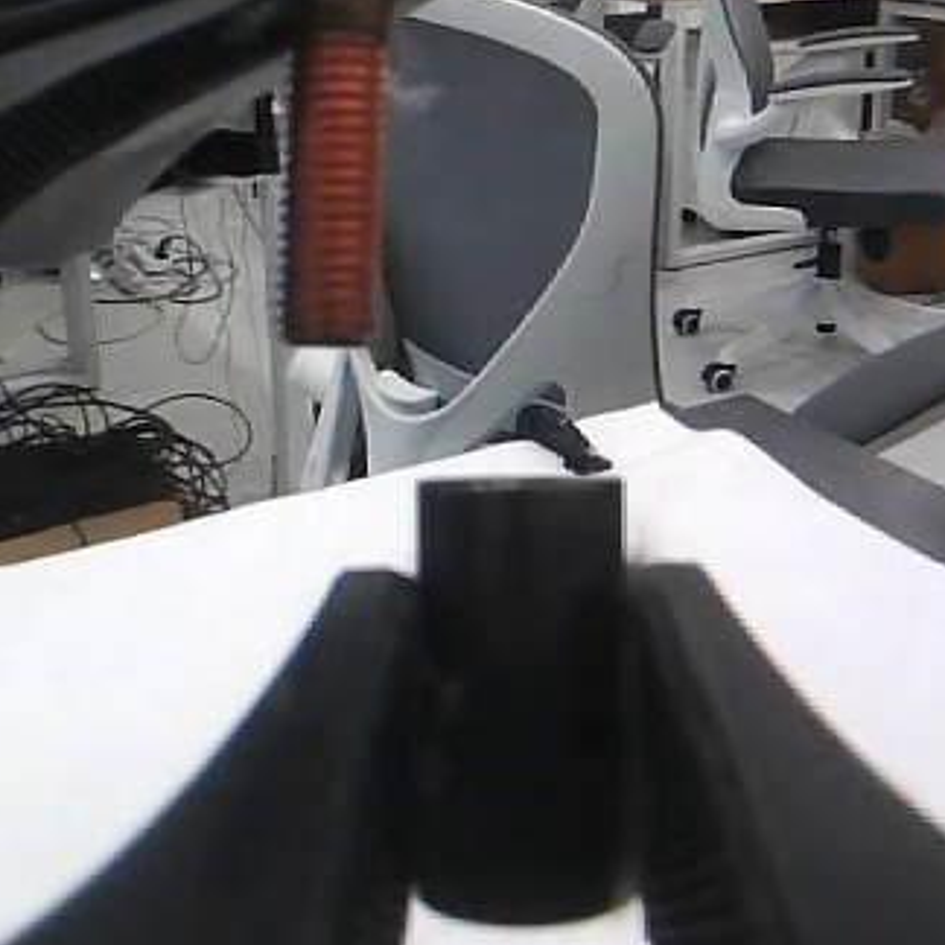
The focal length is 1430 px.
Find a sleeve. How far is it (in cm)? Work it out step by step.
Location: (517, 529)
Opposite edges: (522, 479), (522, 926)
Size in pixels = 926 − 479 = 447 px
Physical size ≈ 3.2 cm
Depth = focal length × physical size / size in pixels = 1430 × 3.2 / 447 = 10.2 cm
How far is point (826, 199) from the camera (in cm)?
275.6
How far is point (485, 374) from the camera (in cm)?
114.1
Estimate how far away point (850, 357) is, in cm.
293.4
